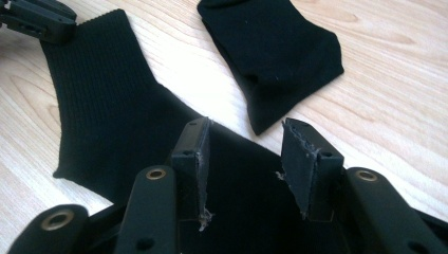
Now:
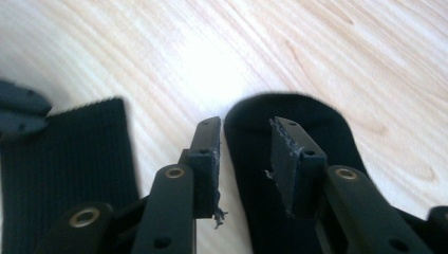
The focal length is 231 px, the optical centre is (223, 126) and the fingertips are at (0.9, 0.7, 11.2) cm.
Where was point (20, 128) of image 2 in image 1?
[60, 20]
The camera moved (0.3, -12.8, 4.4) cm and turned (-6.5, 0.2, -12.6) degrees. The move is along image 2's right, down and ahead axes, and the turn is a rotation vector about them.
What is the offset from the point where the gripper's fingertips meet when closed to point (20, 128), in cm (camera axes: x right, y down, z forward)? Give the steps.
In image 1: (60, 20)
Lens distortion: small
With the camera's turn undone = (60, 20) rotated by (6.5, -0.2, 12.6) degrees = (79, -50)
Parallax in y = -50 − 128 = -178 px
Pixels from centre = -50 − 126 = -176 px
Depth = (focal length × move down − pixels from centre × move ahead) / parallax = (231 × (-12.8) − (-176) × 4.4) / (-178) = (-2956.8 − (-774.4)) / (-178) = -2182.4 / (-178) = 12.3 cm
Right of the camera ≈ -11.0 cm
Down from the camera ≈ 0.1 cm
From the fingertips = (right, down, depth) − fingertips = (-11.0, 0.1, 12.3) − (0.9, 0.7, 11.2) = (-11.9, -0.6, 1.1) cm
Between the fingers? no
